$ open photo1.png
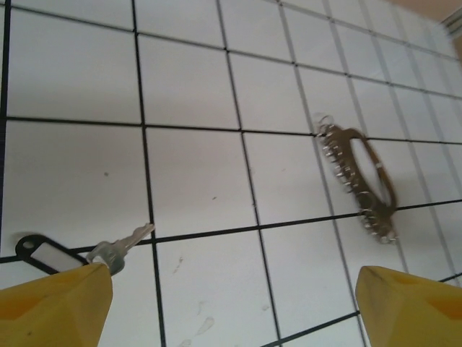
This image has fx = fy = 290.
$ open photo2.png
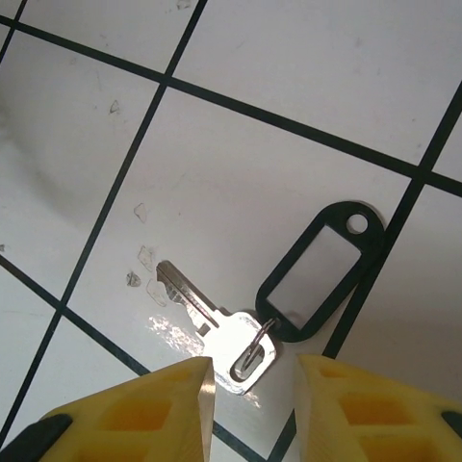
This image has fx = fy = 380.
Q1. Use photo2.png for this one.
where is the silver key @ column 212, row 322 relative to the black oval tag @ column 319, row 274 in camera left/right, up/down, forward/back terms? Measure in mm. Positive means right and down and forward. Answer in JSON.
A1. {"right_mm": -34, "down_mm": 17, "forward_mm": 11}

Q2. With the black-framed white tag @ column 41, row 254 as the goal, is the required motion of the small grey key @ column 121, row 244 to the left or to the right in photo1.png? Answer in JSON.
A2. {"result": "left"}

